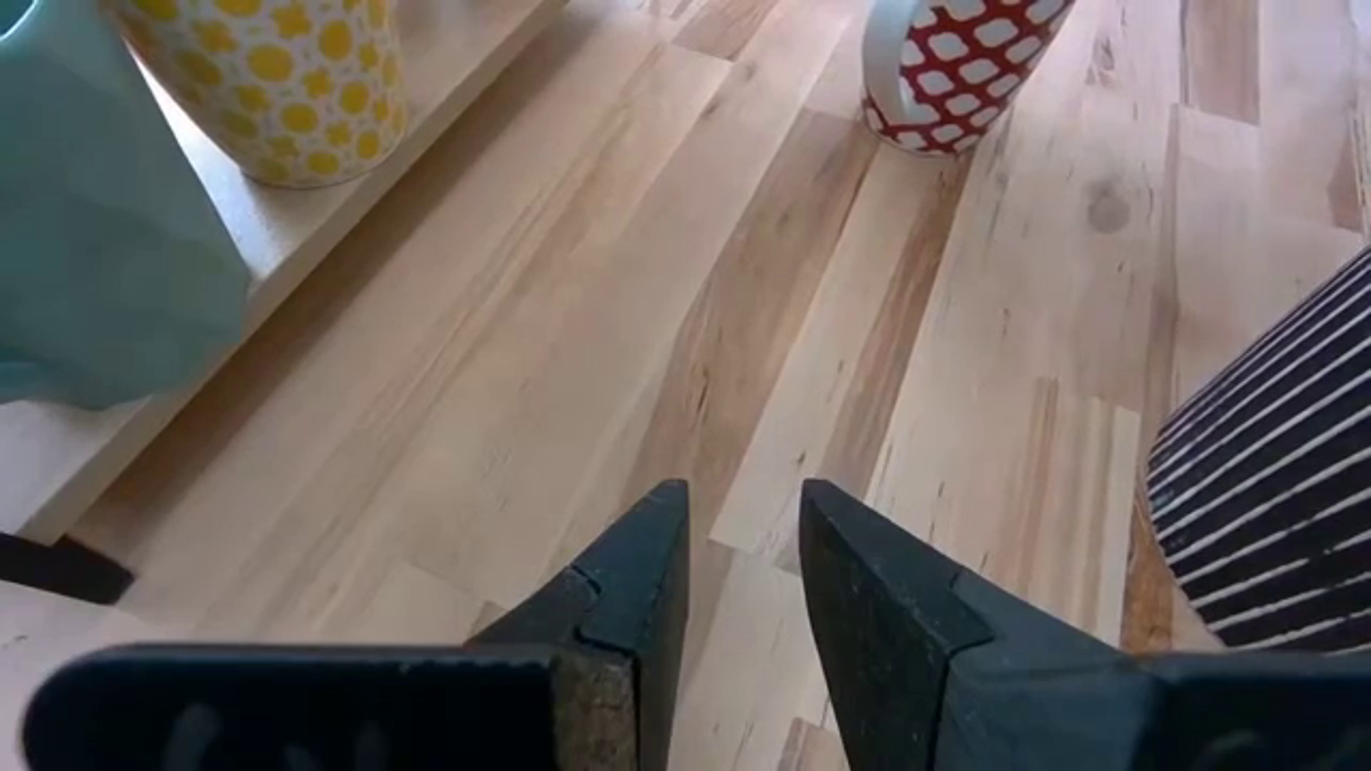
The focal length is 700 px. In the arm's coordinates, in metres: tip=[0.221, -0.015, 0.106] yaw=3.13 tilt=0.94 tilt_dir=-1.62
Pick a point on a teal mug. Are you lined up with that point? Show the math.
Teal mug: pixel (125, 277)
Going straight down, the gripper lands at: (706, 677)
Offset right in the picture ≈ -0.151 m
Offset up in the picture ≈ 0.075 m
Picture right, in the arm's axes = (cos(yaw), sin(yaw)) = (cos(3.13), sin(3.13)) = (-1.000, 0.012)
Picture up, in the arm's axes = (-sin(yaw), cos(yaw)) = (-0.012, -1.000)
Move = offset right × picture right + offset up × picture up = -0.151 × (-1.000, 0.012) + 0.075 × (-0.012, -1.000) = (0.150, -0.077) m
Target = tip + move = (0.221, -0.015) + (0.150, -0.077) = (0.371, -0.092) m
Distance to move = √(0.150² + (-0.077)²) = 0.169 m
Lined up (within 0.02 m)? 0.169 ≥ 0.02, so no
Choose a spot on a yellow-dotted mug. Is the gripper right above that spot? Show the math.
Yellow-dotted mug: pixel (279, 67)
Going straight down, the gripper lands at: (706, 677)
Offset right in the picture ≈ -0.129 m
Offset up in the picture ≈ 0.145 m
Picture right, in the arm's axes = (cos(yaw), sin(yaw)) = (cos(3.13), sin(3.13)) = (-1.000, 0.012)
Picture up, in the arm's axes = (-sin(yaw), cos(yaw)) = (-0.012, -1.000)
Move = offset right × picture right + offset up × picture up = -0.129 × (-1.000, 0.012) + 0.145 × (-0.012, -1.000) = (0.127, -0.147) m
Target = tip + move = (0.221, -0.015) + (0.127, -0.147) = (0.348, -0.162) m
Distance to move = √(0.127² + (-0.147)²) = 0.194 m
Lined up (within 0.02 m)? 0.194 ≥ 0.02, so no
